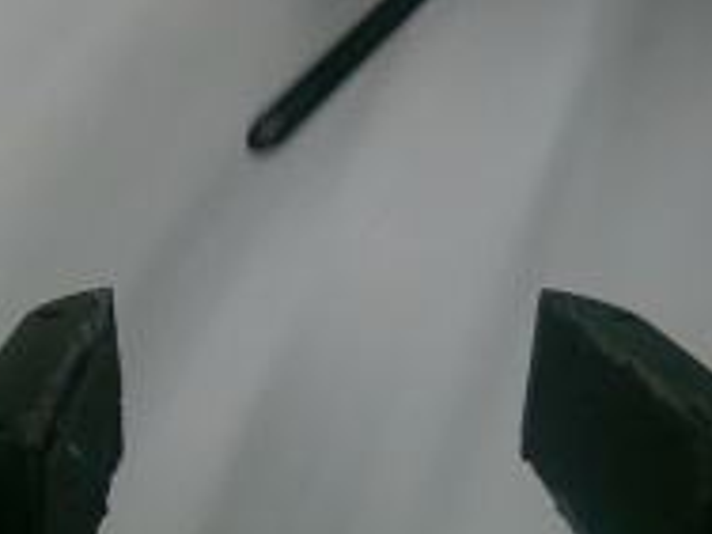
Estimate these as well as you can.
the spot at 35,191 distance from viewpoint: 226 mm
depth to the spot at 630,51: 273 mm
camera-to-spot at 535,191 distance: 243 mm
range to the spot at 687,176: 252 mm
